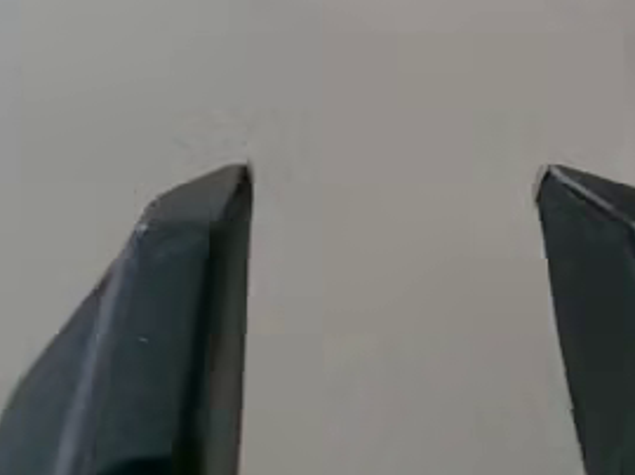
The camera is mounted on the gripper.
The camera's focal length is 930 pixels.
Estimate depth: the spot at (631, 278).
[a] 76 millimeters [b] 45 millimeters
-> a
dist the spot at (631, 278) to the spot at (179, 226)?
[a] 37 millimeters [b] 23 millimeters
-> a
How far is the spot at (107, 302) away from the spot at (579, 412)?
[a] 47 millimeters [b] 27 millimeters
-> a
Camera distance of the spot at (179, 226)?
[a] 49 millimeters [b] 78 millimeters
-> b
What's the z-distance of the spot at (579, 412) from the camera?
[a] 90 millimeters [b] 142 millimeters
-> a
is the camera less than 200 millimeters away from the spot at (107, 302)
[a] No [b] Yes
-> b
